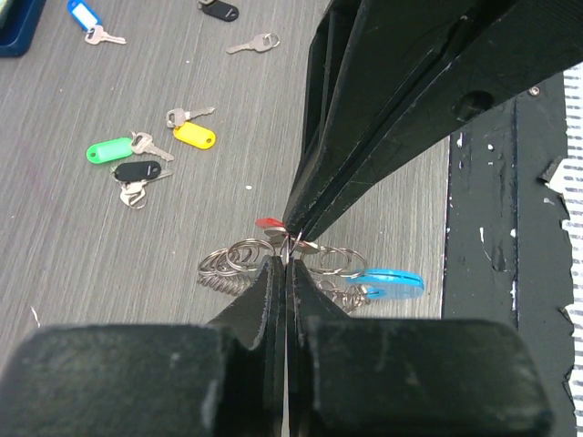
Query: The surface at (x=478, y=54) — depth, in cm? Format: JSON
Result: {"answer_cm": 7.7}
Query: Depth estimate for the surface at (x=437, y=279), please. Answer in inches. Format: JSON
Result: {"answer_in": 12.3}
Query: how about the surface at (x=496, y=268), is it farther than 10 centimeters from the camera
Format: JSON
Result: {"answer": true}
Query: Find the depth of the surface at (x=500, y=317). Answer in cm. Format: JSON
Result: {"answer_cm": 30.0}
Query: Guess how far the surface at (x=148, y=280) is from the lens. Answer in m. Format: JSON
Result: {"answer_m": 0.337}
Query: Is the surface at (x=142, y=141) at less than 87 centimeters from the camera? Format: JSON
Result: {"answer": true}
